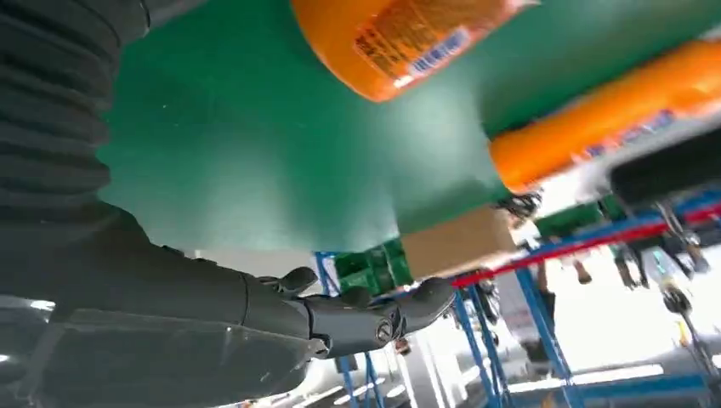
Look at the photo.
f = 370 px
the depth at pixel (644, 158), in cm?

74.4 centimeters

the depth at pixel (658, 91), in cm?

35.4 centimeters

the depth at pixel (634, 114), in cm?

36.6 centimeters

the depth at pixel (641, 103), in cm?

36.1 centimeters

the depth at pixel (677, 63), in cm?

35.1 centimeters

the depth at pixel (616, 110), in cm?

37.2 centimeters

